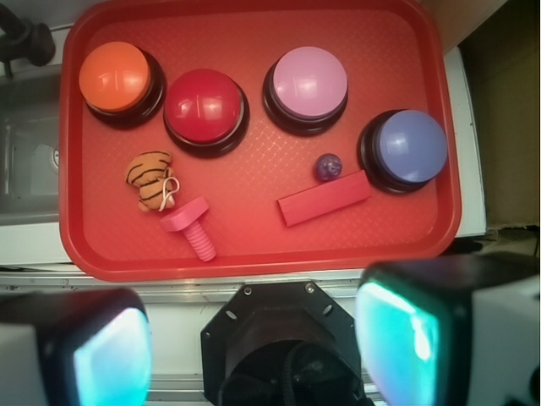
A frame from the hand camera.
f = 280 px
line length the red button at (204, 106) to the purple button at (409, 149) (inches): 8
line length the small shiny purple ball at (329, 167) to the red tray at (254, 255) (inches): 4
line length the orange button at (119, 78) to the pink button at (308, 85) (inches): 7
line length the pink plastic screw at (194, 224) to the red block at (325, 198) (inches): 5
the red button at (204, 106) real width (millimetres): 72
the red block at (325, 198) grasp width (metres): 0.03
